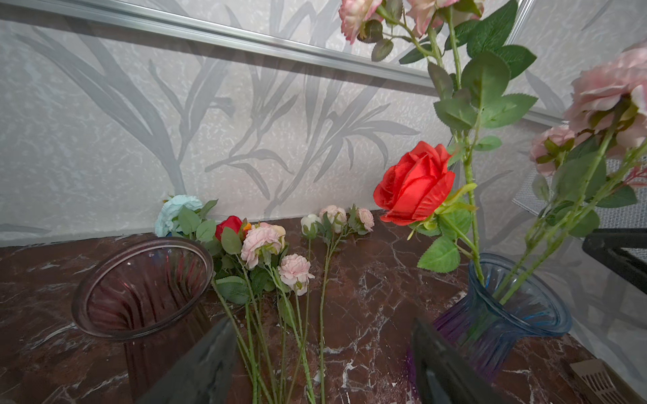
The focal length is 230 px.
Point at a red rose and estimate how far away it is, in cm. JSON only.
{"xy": [414, 188], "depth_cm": 18.6}
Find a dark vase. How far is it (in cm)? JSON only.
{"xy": [135, 305], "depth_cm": 22.0}
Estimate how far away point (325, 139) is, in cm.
60.1
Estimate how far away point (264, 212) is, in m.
0.644
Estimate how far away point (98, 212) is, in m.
0.491
